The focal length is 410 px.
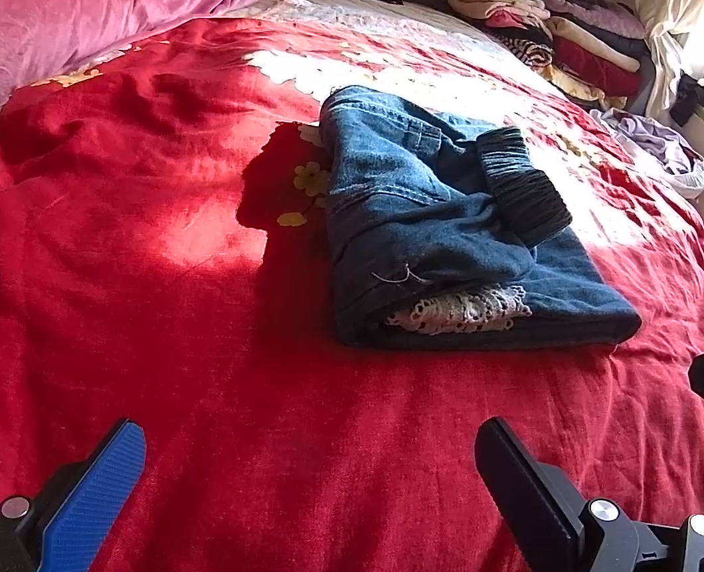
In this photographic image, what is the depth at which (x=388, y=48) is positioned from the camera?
1.925ft

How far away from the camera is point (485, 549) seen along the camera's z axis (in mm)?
130

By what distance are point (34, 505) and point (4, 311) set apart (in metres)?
0.13

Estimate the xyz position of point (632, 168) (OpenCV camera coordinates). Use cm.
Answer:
(43.3, -18.4, 50.2)

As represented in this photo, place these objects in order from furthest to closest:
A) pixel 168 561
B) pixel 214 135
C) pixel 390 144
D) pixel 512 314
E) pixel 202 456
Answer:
pixel 214 135 > pixel 390 144 > pixel 512 314 > pixel 202 456 > pixel 168 561

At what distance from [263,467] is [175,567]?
4.9 cm

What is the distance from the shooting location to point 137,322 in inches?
6.10

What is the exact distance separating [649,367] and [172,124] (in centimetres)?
37.8

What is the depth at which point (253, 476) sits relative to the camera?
13.0 centimetres

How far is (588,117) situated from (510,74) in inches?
9.62

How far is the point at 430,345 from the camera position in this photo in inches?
7.17

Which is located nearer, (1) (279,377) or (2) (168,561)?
(2) (168,561)

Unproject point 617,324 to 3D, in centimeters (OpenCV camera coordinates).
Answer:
(15.6, 1.9, 20.2)

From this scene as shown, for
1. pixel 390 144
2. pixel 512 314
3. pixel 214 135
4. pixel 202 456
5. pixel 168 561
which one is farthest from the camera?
pixel 214 135

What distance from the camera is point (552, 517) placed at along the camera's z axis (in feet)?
0.22

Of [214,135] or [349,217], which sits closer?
[349,217]

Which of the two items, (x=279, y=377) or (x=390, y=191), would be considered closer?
(x=279, y=377)

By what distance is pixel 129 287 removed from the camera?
16.4cm

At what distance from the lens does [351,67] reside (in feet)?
1.43

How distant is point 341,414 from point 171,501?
0.239ft

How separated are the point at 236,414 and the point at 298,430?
2.4 centimetres

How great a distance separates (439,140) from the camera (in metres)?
0.25

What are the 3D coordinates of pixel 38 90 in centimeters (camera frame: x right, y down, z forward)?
(-25.1, -17.0, 23.7)
